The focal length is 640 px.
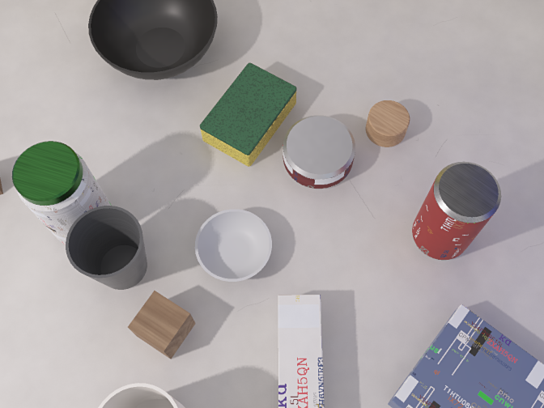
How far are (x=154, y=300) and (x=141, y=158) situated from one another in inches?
7.83

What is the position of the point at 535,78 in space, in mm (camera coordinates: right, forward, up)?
(339, 815, 161)

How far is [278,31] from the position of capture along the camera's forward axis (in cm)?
85.0

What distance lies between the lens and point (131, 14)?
84.2 centimetres

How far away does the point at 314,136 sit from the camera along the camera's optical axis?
0.746m

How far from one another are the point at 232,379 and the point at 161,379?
0.246 feet

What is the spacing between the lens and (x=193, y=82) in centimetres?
82.0

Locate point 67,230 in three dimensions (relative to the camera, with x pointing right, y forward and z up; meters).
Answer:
(-0.216, 0.676, -0.028)

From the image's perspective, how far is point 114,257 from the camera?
722mm

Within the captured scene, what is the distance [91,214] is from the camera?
2.168 ft

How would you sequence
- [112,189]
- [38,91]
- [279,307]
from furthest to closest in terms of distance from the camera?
[38,91] > [112,189] > [279,307]

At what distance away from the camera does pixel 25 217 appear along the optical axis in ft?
2.455

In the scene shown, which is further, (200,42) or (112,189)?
(200,42)

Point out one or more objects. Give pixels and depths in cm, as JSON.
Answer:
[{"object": "cup", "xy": [108, 247], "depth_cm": 72.0}, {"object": "jar", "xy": [56, 185], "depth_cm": 61.7}, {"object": "can", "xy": [318, 151], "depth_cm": 73.8}]

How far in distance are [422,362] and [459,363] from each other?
0.037 metres

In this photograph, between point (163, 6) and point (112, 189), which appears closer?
point (112, 189)

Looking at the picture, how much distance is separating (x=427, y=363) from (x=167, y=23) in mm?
542

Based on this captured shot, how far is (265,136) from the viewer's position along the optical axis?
0.761 metres
